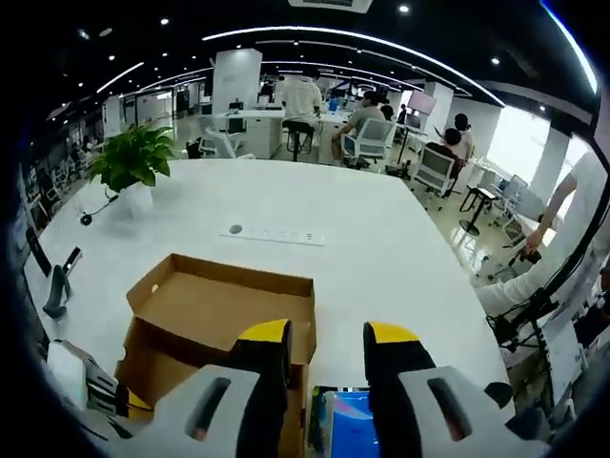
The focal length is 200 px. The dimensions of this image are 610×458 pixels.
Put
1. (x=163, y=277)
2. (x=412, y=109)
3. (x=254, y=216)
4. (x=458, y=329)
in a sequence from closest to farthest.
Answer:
(x=163, y=277) → (x=458, y=329) → (x=254, y=216) → (x=412, y=109)

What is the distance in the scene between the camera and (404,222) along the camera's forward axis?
0.68 metres

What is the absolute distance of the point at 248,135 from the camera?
2.70 m

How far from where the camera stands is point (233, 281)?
1.132ft

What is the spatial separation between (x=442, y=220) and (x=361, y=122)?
1.72 m

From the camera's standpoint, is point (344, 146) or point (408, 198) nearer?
point (408, 198)

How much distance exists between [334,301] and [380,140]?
243.0 centimetres

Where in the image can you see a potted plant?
[132,160]

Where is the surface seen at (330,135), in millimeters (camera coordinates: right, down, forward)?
(142, -1439, 2701)

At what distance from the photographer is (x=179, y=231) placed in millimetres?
490

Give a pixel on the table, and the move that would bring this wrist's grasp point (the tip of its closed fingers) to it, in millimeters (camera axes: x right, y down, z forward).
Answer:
(381, 248), offset (162, -12, 425)

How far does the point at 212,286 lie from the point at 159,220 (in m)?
0.40

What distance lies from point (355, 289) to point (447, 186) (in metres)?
2.41

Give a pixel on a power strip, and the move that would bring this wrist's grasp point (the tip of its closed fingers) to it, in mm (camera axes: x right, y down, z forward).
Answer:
(273, 234), offset (-141, -53, 411)

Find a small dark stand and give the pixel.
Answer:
(57, 286)

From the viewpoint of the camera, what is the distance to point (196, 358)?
0.24 m

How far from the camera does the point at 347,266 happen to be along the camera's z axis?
0.48 m

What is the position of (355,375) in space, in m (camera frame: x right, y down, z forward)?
(0.061, 0.246, 0.281)

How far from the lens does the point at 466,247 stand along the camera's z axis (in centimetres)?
205.9

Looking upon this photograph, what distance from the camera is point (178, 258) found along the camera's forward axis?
32.6 centimetres

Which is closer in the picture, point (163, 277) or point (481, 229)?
point (163, 277)
